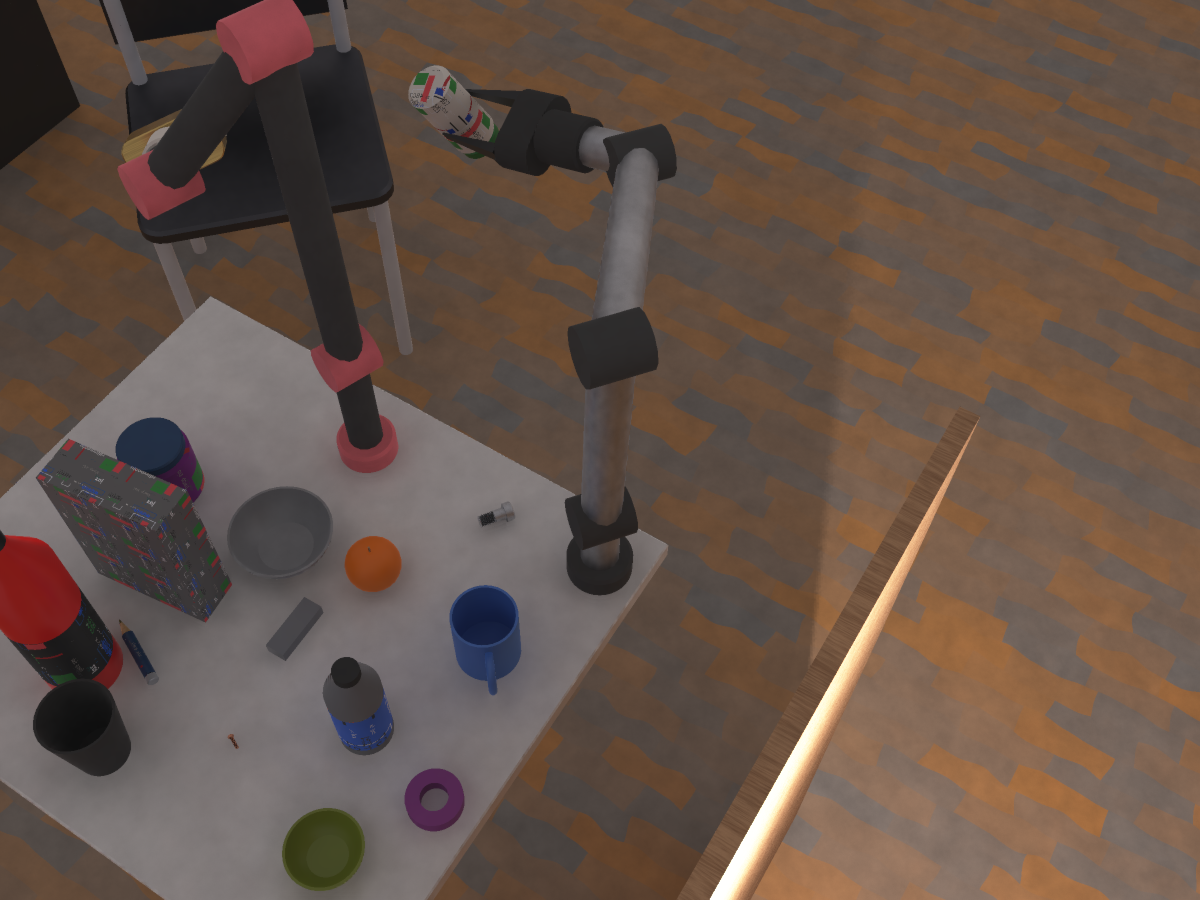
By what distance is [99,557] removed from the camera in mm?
1527

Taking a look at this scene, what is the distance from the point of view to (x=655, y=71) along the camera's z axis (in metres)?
3.101

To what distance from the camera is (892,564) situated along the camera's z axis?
3.462ft

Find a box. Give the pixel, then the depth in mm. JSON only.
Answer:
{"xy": [136, 529], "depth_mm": 1385}

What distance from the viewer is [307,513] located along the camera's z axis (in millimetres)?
1617

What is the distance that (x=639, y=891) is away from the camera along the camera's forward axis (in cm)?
203.0

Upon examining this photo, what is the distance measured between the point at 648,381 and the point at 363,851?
1.388m

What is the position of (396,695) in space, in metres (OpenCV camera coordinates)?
(-0.239, 0.288, 1.501)

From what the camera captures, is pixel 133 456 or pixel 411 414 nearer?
pixel 133 456

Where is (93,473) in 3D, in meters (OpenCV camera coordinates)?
(-0.554, 0.026, 1.400)

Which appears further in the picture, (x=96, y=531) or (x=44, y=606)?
(x=96, y=531)

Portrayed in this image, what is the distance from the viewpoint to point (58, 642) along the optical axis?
4.512 ft

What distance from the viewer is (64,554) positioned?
1596 mm

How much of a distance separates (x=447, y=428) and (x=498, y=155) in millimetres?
374

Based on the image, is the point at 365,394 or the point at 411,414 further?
the point at 411,414

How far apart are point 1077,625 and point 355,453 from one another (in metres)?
1.379

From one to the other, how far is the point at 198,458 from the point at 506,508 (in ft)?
1.371

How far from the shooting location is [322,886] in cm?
136.3
